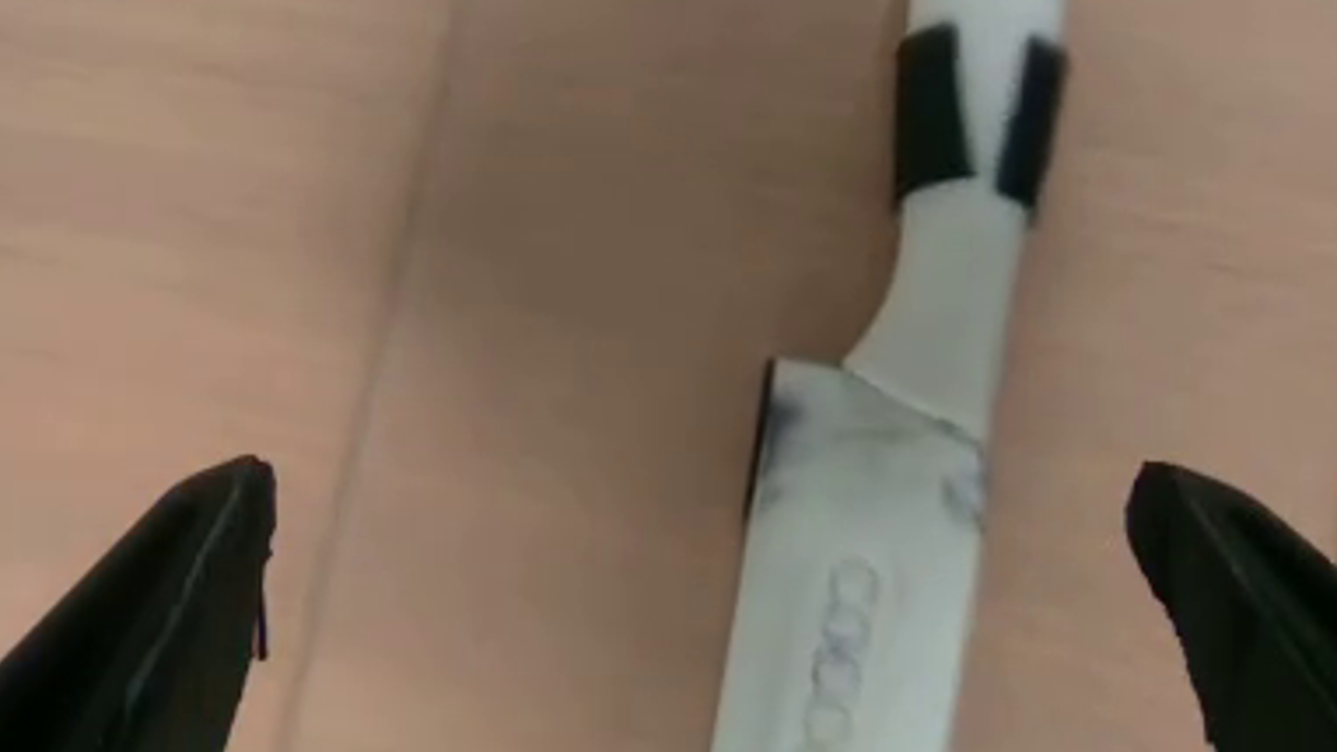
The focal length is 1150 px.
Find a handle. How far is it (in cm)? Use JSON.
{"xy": [985, 61], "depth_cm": 23.2}
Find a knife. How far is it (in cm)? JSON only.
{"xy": [866, 491], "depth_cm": 22.6}
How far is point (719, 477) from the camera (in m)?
0.241
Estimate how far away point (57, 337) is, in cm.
24.5
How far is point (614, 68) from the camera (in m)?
0.255
